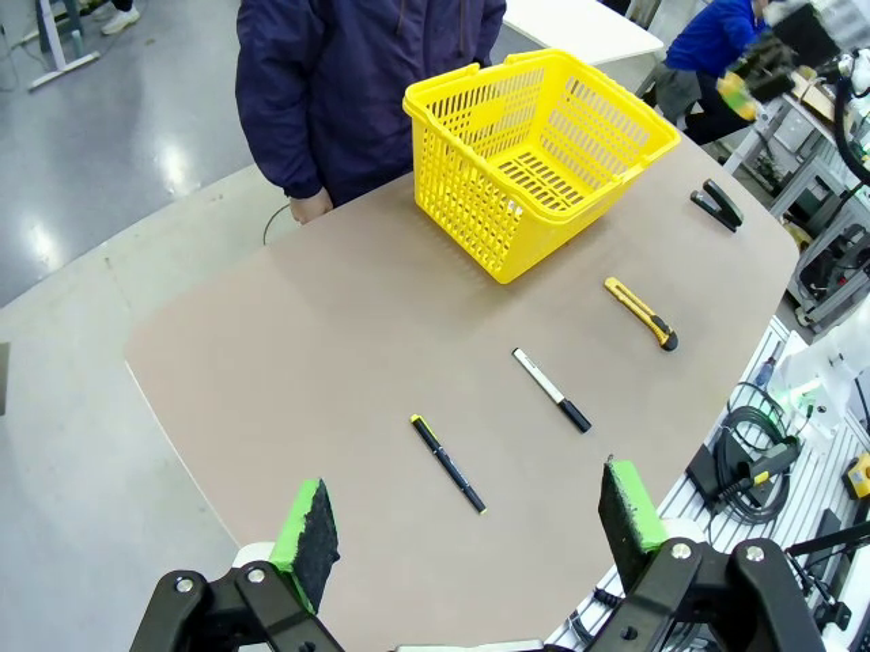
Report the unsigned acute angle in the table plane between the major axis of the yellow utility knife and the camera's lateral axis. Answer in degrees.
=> 50
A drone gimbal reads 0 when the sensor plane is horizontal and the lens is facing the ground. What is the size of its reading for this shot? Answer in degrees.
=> 32
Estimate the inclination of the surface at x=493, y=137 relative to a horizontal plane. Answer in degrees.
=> 84
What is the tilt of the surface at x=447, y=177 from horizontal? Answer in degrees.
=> 83
